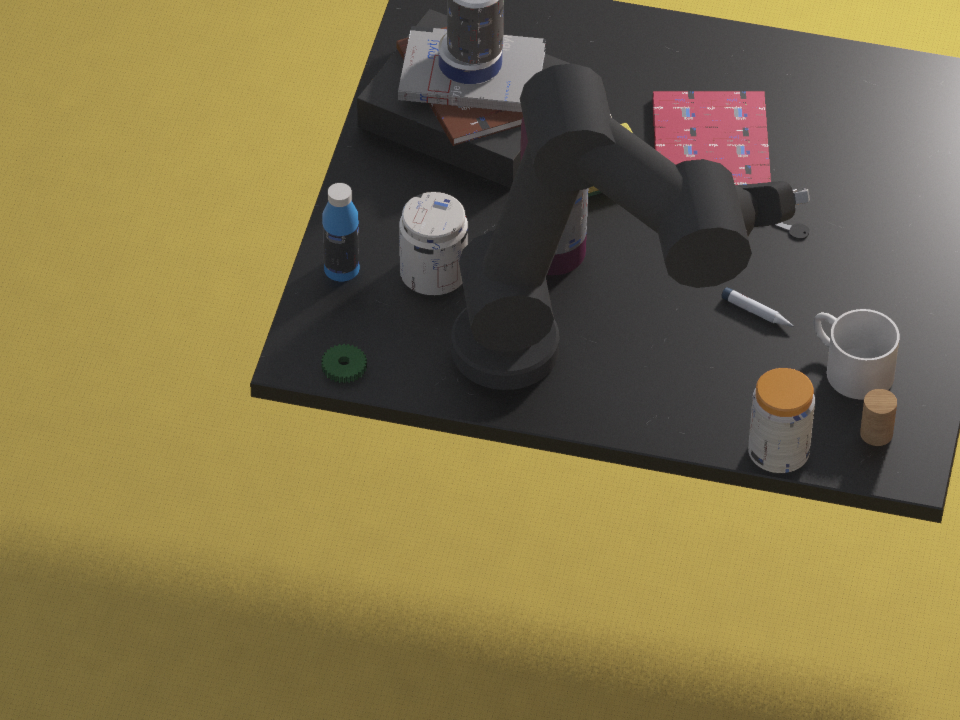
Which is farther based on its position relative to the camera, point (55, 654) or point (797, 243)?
point (55, 654)

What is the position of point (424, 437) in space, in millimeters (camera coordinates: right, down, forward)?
(-82, 115, 5977)

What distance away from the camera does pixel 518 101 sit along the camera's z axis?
531.8 centimetres

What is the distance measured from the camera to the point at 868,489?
499.4 centimetres

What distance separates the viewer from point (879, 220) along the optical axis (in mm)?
5298

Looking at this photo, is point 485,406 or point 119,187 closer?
point 485,406

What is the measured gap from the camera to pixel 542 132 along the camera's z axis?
15.740 feet

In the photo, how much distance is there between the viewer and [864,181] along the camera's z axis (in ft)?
17.534

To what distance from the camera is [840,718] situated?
18.506ft

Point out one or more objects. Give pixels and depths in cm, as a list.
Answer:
- key [795, 230]: 528.0 cm
- bottle [340, 234]: 515.2 cm

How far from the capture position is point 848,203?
5318mm

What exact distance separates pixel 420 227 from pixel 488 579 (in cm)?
83.3

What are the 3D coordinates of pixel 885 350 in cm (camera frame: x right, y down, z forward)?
(51.6, -1.2, 512.3)

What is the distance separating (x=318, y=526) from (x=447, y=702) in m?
0.369

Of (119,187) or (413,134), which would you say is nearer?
(413,134)

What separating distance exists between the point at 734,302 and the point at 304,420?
39.94 inches

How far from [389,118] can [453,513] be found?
2.494ft

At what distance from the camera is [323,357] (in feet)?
16.792
